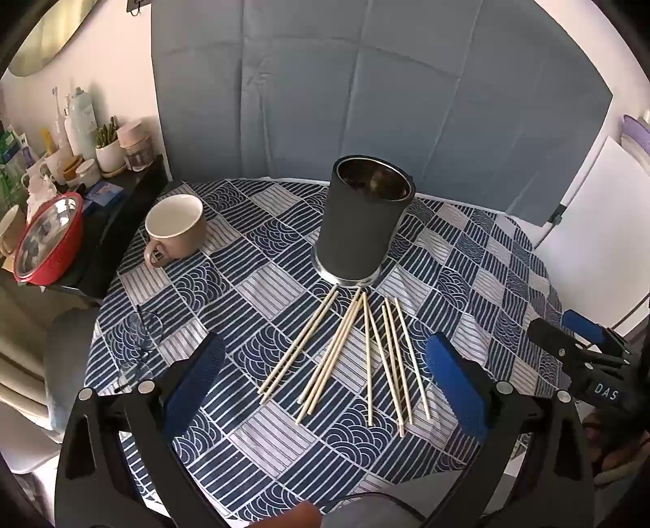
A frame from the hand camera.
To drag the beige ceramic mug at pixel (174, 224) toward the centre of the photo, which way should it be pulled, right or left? Right
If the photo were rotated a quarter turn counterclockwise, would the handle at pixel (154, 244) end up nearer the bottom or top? Bottom
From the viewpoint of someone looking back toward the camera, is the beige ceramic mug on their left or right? Right
